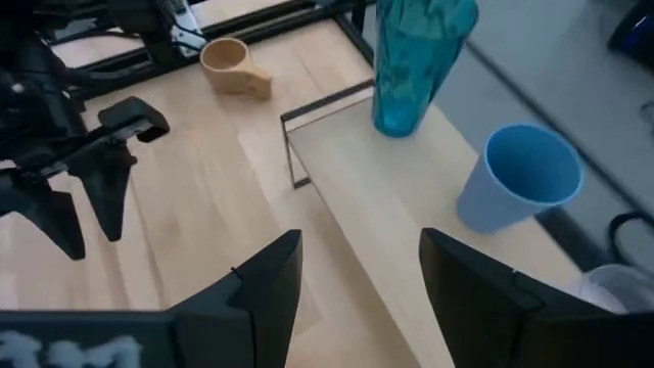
If the camera pans right, will the blue cup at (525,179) drift toward the middle of the frame?
[a] no
[b] yes
b
If this photo were placed immediately to the right of another photo, would the blue cup be closer to the join than to this photo's outer edge?
[a] yes
[b] no
b
Suppose the image is mirrored top-to-bottom; is the blue cup then positioned lower in it than the teal tumbler?
[a] no
[b] yes
a
With y measured upward from the image's bottom edge, is the y of the teal tumbler less than the y of the blue cup?
[a] no
[b] yes
a
